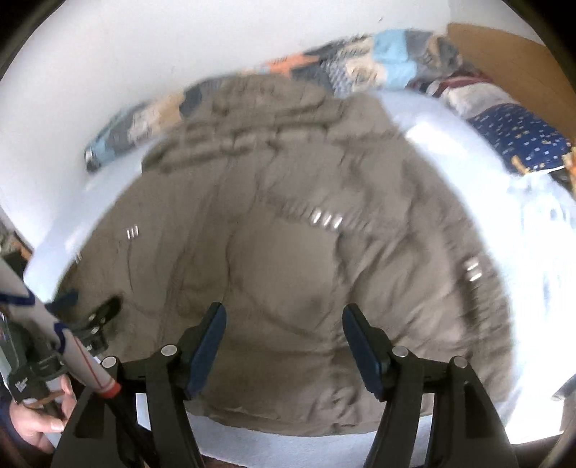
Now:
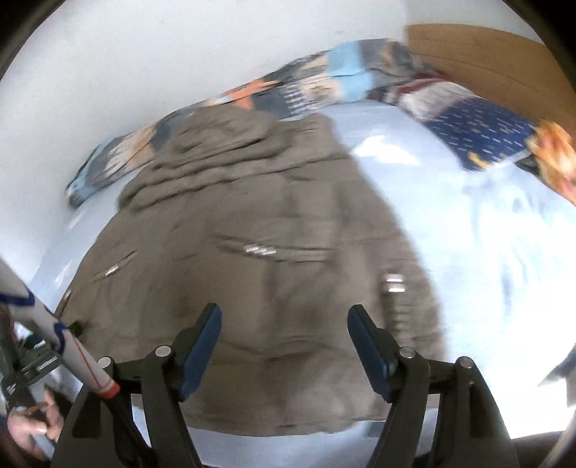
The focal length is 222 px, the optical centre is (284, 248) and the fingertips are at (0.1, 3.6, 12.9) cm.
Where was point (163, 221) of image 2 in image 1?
[199, 182]
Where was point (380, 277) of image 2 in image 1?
[460, 263]
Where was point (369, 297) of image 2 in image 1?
[449, 283]
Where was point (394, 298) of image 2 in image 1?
[475, 286]
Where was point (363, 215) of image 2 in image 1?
[434, 197]
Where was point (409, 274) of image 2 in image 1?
[484, 263]
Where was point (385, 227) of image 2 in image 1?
[457, 212]
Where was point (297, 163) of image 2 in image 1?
[354, 136]
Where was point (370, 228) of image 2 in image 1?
[442, 211]
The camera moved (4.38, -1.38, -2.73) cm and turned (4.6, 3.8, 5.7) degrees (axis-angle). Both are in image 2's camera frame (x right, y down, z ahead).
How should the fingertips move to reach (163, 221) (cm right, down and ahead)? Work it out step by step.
Same point in image 1: (199, 182)
Lens distortion: too large to triangulate
Depth ≈ 30.0 cm
Right of the camera ≈ -18.5 cm
Down from the camera ≈ -4.1 cm
From the fingertips = (right, down, depth) - fingertips = (-18.5, -4.1, 30.0) - (0.1, 3.6, 12.9) = (-18.6, -7.7, 17.1) cm
Between the fingers? no
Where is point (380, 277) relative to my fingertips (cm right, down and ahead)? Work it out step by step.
Same point in image 1: (460, 263)
Lens distortion: too large to triangulate
Depth ≈ 16.0 cm
Right of the camera ≈ 7.4 cm
Down from the camera ≈ 2.2 cm
From the fingertips = (right, down, depth) - fingertips = (7.4, 2.2, 16.0) - (0.1, 3.6, 12.9) = (7.3, -1.4, 3.1) cm
Between the fingers? no
